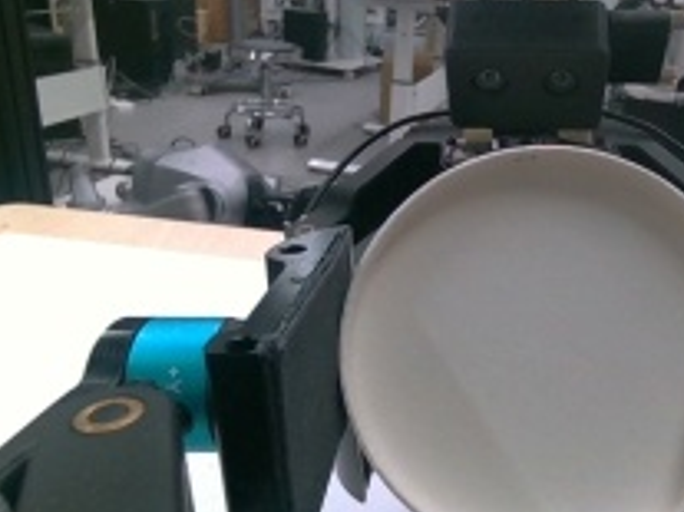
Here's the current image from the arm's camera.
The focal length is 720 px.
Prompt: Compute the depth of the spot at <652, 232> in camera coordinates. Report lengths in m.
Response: About 0.080 m.

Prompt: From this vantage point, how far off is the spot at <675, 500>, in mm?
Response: Somewhere near 75 mm.

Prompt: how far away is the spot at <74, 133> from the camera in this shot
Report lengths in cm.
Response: Around 276.1 cm.

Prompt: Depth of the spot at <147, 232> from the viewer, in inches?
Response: Roughly 26.9 in from the viewpoint.

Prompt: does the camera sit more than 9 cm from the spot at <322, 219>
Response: Yes

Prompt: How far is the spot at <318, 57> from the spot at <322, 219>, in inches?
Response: Roughly 165.2 in.

